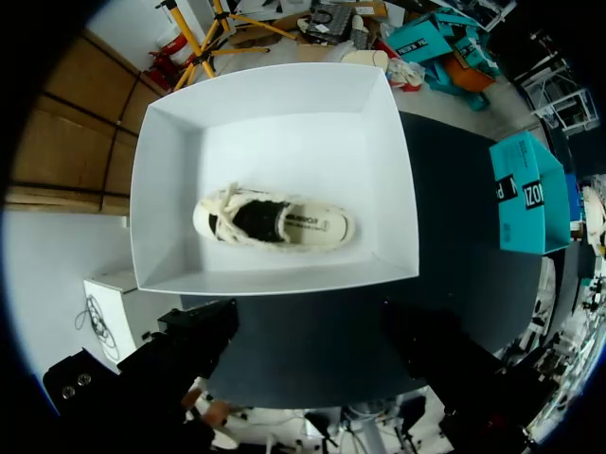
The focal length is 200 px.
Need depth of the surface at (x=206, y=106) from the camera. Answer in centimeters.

25.7 centimeters

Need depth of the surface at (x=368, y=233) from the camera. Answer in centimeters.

34.3 centimeters

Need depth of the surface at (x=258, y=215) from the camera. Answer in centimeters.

28.8 centimeters

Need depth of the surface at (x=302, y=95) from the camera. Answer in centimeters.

27.1 centimeters

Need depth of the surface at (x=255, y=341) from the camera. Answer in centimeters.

34.4 centimeters

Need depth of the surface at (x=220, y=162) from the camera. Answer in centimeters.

33.5 centimeters

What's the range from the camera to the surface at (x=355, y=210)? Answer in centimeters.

34.2 centimeters

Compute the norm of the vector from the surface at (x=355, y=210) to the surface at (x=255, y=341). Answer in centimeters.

31.6 centimeters

